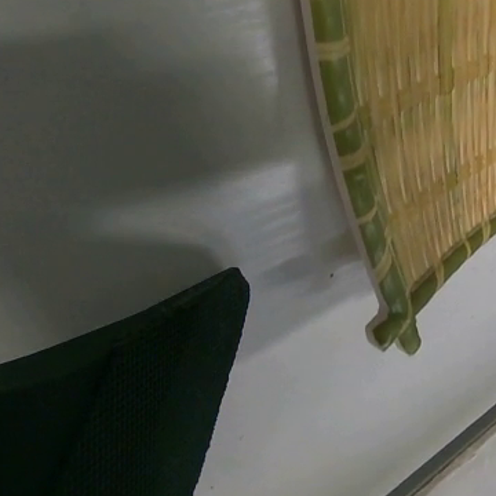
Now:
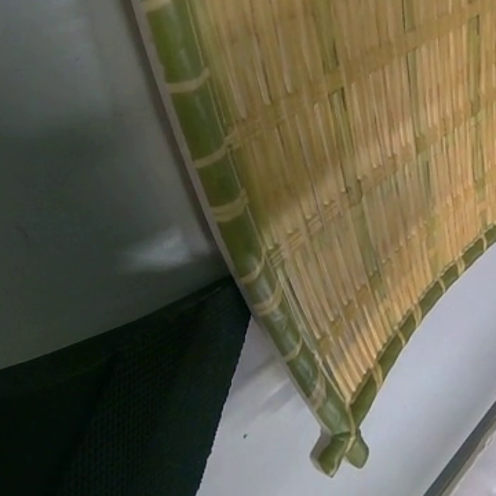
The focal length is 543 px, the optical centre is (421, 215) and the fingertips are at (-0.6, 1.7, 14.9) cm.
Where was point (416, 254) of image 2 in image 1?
[494, 168]
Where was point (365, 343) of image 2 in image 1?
[433, 239]
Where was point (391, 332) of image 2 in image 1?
[459, 239]
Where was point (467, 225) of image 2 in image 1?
out of view
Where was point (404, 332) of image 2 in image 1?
[471, 244]
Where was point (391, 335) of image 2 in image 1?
[459, 242]
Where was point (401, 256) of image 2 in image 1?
[479, 165]
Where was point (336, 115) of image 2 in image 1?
out of view
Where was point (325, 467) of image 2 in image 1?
[379, 339]
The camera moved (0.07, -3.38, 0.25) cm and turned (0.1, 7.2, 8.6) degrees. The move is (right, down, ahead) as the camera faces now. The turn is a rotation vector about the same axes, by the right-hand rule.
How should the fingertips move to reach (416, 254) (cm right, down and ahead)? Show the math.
Same point in image 1: (494, 168)
Lens distortion: small
With the camera's turn undone = (494, 168) rotated by (-0.1, -7.2, -8.6) degrees = (418, 164)
Parallax in y = 164 - 254 = -90 px
Pixels from centre = 164 - 215 = -51 px
Depth = (focal length × move down - pixels from centre × move ahead) / parallax = (543 × (-3.38) - (-51) × 0.25) / (-90) = (-1835.34 - (-12.75)) / (-90) = -1822.59 / (-90) = 20.3 cm
Right of the camera = (x - centre x) × depth / focal length = (416 - 421) × 20.3 / 543 = -0.2 cm
Down from the camera = (y - centre y) × depth / focal length = (254 - 215) × 20.3 / 543 = 1.5 cm
From the fingertips = (right, down, depth) - fingertips = (-0.2, 1.5, 20.3) - (-0.6, 1.7, 14.9) = (0.4, -0.2, 5.4) cm
Between the fingers? no
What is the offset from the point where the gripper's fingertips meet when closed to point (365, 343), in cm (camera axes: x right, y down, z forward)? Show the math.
Same point in image 1: (433, 239)
Lens distortion: small
With the camera's turn undone = (433, 239) rotated by (-0.1, -7.2, -8.6) degrees = (368, 243)
Parallax in y = 243 - 343 = -100 px
Pixels from centre = 243 - 215 = 28 px
Depth = (focal length × move down - pixels from centre × move ahead) / parallax = (543 × (-3.38) - 28 × 0.25) / (-100) = (-1835.34 - 7) / (-100) = -1842.34 / (-100) = 18.4 cm
Right of the camera = (x - centre x) × depth / focal length = (365 - 421) × 18.4 / 543 = -1.9 cm
Down from the camera = (y - centre y) × depth / focal length = (343 - 215) × 18.4 / 543 = 4.3 cm
From the fingertips = (right, down, depth) - fingertips = (-1.9, 4.3, 18.4) - (-0.6, 1.7, 14.9) = (-1.3, 2.6, 3.5) cm
Between the fingers? no
